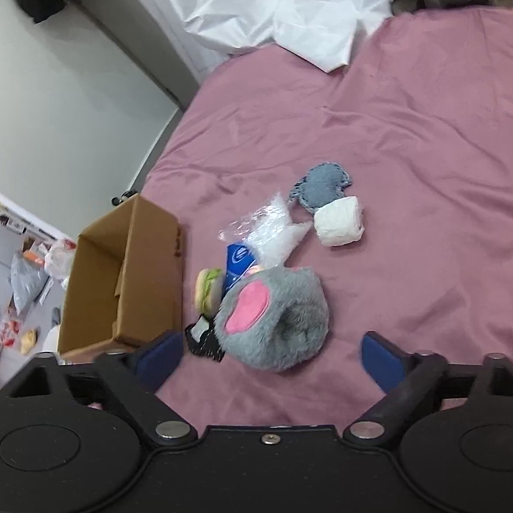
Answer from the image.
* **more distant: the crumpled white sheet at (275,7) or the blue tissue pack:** the crumpled white sheet
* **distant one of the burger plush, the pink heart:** the burger plush
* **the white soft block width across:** 46 millimeters
